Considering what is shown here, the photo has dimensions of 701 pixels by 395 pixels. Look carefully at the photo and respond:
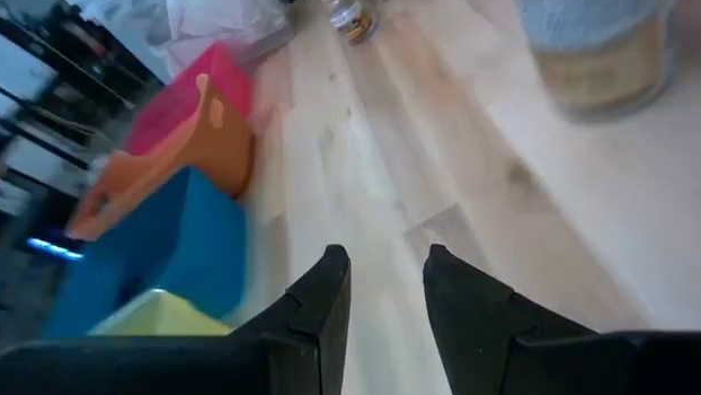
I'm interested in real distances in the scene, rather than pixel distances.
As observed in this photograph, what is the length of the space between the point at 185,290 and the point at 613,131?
277 mm

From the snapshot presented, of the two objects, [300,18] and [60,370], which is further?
[300,18]

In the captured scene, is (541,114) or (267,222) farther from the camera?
(267,222)

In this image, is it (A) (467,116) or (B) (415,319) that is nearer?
(B) (415,319)

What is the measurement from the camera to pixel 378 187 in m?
0.267

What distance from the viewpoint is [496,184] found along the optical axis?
8.30 inches

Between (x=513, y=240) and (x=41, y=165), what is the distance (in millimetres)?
4321

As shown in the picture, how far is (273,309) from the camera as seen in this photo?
0.221ft

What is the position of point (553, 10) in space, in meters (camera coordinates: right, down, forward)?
(0.085, -0.078, 0.152)

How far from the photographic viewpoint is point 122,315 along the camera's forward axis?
24.6 centimetres

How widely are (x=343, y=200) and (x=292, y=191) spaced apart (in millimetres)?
66

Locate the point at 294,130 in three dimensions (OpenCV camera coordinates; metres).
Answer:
(-0.059, -0.070, 0.385)

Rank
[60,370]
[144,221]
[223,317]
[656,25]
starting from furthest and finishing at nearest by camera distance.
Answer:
[144,221] → [223,317] → [656,25] → [60,370]

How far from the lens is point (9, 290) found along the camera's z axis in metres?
2.946

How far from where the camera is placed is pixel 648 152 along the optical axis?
0.564 ft

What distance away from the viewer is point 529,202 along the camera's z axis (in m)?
0.194

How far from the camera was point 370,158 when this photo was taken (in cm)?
28.9

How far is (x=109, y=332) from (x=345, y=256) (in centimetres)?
24.0

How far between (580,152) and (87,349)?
21.8 centimetres

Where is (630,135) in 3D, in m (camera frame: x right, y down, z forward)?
(0.140, -0.031, 0.181)

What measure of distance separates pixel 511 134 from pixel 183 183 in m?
0.277

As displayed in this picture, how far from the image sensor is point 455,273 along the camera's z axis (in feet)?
0.274

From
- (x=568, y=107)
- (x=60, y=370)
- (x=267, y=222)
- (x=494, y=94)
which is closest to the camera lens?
(x=60, y=370)
